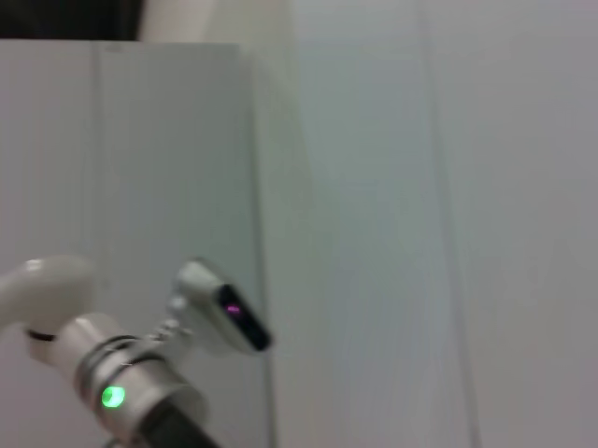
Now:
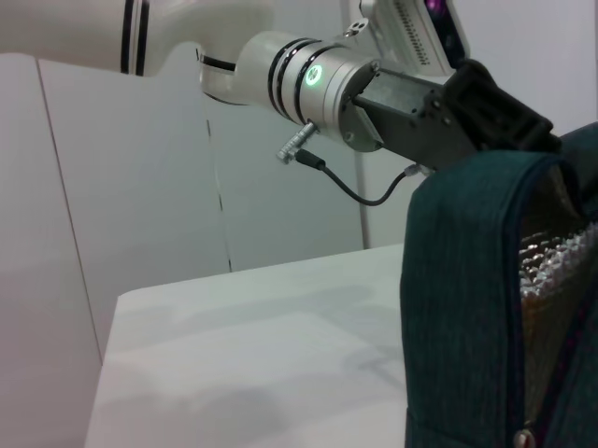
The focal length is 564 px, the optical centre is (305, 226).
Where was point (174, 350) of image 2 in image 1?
out of view
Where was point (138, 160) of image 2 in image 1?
[26, 417]
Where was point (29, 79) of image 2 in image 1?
out of view
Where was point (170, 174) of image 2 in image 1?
[60, 432]
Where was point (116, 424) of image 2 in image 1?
out of view
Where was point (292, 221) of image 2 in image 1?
out of view
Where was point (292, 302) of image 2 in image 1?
out of view
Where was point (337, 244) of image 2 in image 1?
out of view
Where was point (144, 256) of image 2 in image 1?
out of view
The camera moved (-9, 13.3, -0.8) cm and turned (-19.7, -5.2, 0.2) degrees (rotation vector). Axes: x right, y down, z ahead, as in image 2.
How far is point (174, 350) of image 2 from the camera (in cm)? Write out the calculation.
Match in image 1: out of view, so can't triangulate
Estimated depth ≈ 57.2 cm
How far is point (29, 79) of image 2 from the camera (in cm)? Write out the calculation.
Match in image 1: out of view, so can't triangulate
Estimated depth ≈ 134.8 cm
